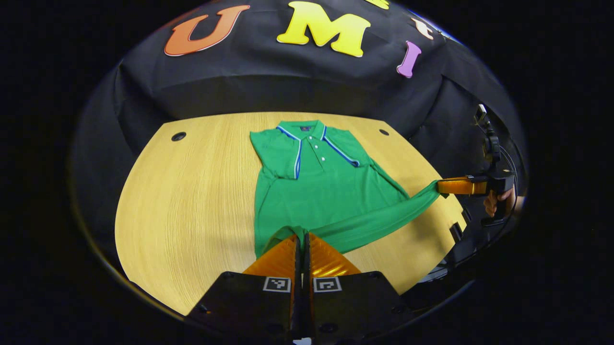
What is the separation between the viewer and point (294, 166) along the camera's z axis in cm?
33.6

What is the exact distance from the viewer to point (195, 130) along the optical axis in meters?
0.384

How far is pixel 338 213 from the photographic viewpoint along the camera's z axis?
0.265 m

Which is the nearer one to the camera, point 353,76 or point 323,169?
point 323,169

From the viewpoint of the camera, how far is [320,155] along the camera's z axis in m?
0.382

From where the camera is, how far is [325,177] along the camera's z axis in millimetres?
326

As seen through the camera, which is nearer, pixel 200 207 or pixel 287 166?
pixel 200 207

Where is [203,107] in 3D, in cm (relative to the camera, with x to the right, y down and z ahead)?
(-37.1, -28.1, 41.3)

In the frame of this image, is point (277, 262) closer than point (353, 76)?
Yes

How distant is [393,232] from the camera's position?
25.9 centimetres

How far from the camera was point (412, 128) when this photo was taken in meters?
0.767

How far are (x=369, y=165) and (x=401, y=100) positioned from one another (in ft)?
1.843

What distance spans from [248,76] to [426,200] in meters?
0.649

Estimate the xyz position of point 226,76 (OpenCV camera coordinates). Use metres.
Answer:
(-0.260, -0.369, 0.351)

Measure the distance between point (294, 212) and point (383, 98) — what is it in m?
0.702

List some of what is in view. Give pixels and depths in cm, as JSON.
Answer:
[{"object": "pale wooden table", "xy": [192, 191], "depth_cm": 23.9}, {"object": "green short-sleeved polo shirt", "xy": [316, 191], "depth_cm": 29.3}]

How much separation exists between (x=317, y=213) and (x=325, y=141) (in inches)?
10.13

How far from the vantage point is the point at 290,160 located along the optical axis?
351 mm
